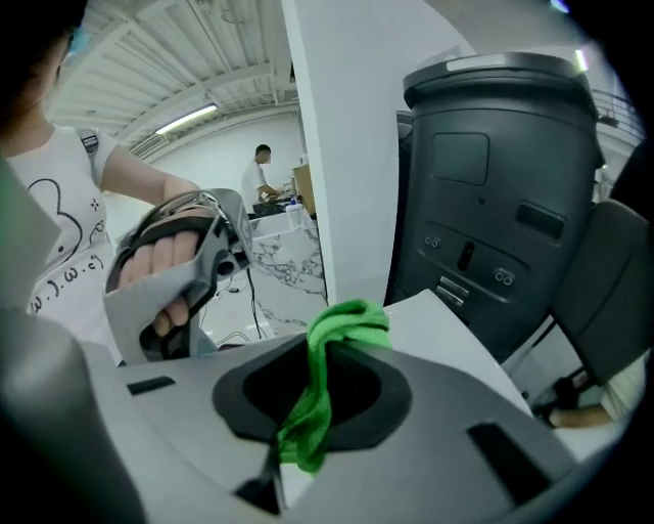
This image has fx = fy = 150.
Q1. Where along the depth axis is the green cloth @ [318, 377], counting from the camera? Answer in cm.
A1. 9.3

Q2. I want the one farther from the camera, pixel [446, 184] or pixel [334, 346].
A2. pixel [446, 184]

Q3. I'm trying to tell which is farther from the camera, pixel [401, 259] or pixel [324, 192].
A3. pixel [401, 259]

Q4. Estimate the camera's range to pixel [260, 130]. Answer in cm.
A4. 212.5

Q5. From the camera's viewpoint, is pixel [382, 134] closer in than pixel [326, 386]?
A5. No.

